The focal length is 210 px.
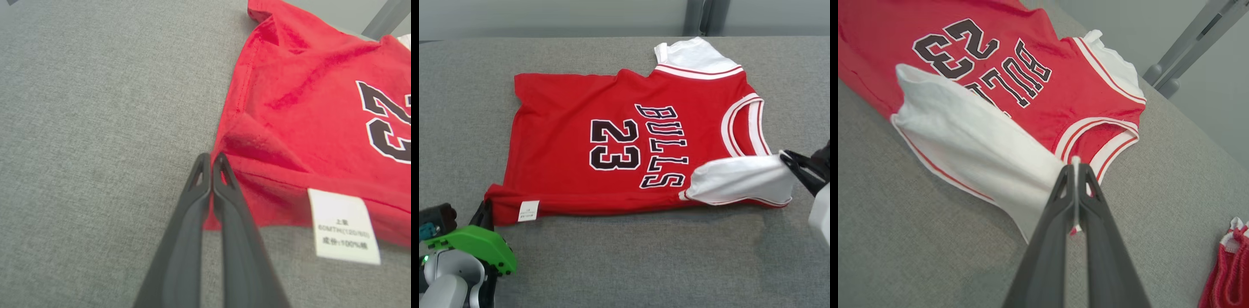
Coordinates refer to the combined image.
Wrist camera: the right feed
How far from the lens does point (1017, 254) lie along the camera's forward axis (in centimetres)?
21.1

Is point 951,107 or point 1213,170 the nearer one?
point 951,107

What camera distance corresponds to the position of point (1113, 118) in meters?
0.289

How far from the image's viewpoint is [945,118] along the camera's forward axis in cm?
13.6

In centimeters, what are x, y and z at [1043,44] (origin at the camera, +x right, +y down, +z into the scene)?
(0.1, -16.4, 31.7)

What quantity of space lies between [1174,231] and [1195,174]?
0.345 ft

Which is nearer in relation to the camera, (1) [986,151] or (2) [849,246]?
(1) [986,151]

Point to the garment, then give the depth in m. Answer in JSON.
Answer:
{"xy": [974, 140], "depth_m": 0.131}

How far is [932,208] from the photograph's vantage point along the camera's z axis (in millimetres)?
216

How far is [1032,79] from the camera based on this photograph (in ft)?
0.953

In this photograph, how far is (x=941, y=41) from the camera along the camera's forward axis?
11.31 inches

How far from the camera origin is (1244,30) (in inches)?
16.51

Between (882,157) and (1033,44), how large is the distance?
24.0 cm

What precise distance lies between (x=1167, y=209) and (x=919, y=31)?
0.399 metres

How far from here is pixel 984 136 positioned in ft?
0.427

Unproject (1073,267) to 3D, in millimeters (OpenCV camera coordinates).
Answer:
(31, 115, 211)

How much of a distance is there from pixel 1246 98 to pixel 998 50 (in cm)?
63.4

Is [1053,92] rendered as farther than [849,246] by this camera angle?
Yes
